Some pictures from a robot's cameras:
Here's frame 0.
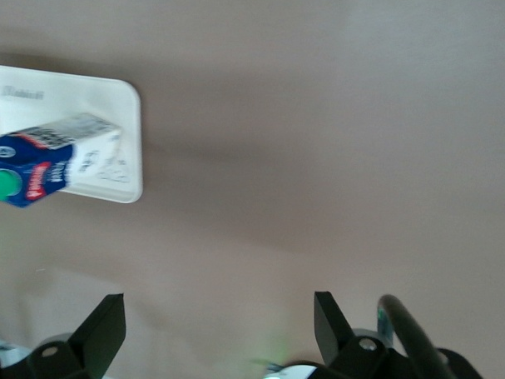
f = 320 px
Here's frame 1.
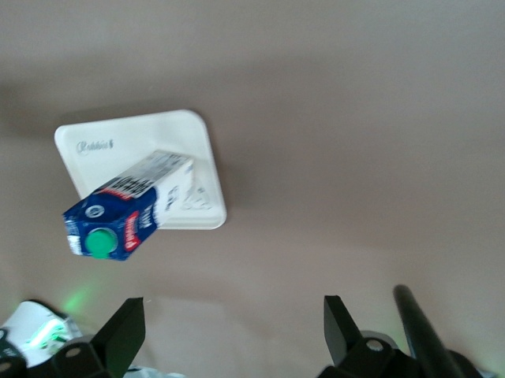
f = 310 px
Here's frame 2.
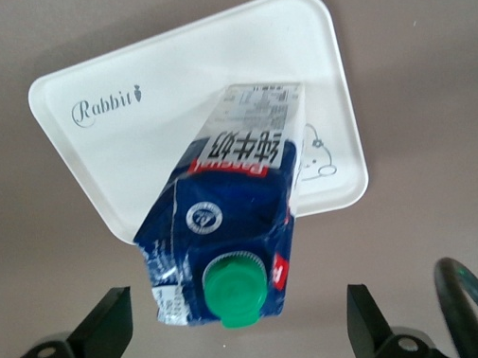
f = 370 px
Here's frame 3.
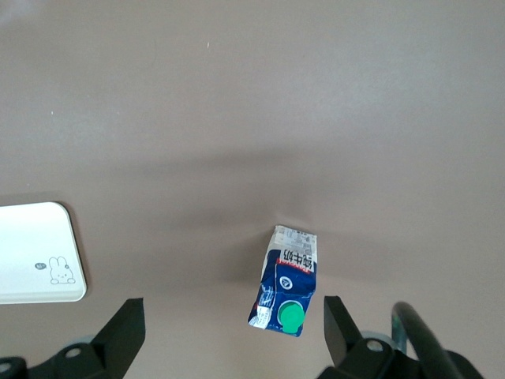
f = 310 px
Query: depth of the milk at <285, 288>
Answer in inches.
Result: 14.7
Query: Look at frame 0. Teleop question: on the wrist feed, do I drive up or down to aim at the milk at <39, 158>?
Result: up
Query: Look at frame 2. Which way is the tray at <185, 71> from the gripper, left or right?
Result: left
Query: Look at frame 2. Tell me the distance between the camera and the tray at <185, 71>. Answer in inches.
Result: 13.1
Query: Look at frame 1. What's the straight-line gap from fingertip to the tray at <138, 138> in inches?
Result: 16.7
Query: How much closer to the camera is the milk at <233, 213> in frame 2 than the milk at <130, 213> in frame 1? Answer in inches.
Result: 7.4
